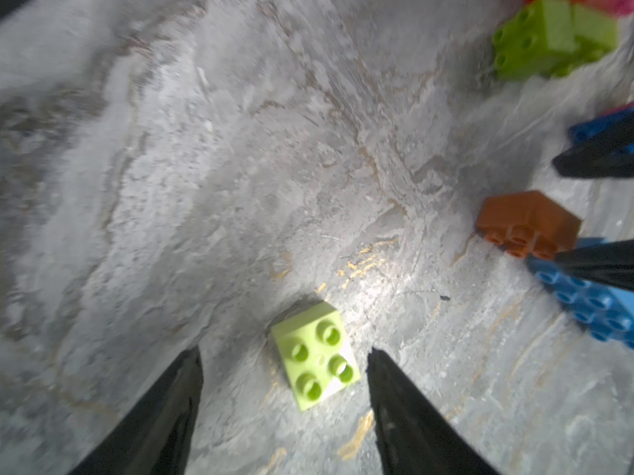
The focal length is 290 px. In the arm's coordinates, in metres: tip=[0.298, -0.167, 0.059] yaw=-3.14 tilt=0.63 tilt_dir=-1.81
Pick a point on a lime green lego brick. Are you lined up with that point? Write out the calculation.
Lime green lego brick: at (315, 355)
Where the gripper would land, going straight down: (271, 334)
Gap right in the image ≈ 0.018 m
Gap up in the image ≈ -0.007 m
Image right, in the arm's axes = (cos(yaw), sin(yaw)) = (cos(-3.14), sin(-3.14)) = (-1.000, -0.002)
Image up, in the arm's axes = (-sin(yaw), cos(yaw)) = (0.002, -1.000)
Move = gap right × image right + gap up × image up = 0.018 × (-1.000, -0.002) + (-0.007) × (0.002, -1.000) = (-0.018, 0.007) m
Target = tip + move = (0.298, -0.167) + (-0.018, 0.007) = (0.280, -0.160) m
Length of the move = √((-0.018)² + 0.007²) = 0.019 m
Lined up (within 0.02 m)? 0.019 < 0.02, so yes
